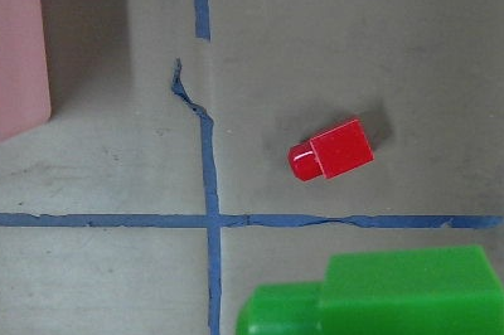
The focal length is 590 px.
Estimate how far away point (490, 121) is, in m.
0.427
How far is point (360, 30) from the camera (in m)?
0.414
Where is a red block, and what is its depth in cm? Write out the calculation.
Pixel: (339, 149)
Opposite edges: (292, 170), (366, 138)
Size in the image = sqrt((366 - 292)**2 + (170 - 138)**2) = 81 px
Real size ~ 5.6 cm
Distance from the camera = focal length * real size / size in the image = 590 * 5.6 / 81 = 40.8 cm
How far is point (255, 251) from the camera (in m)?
0.450
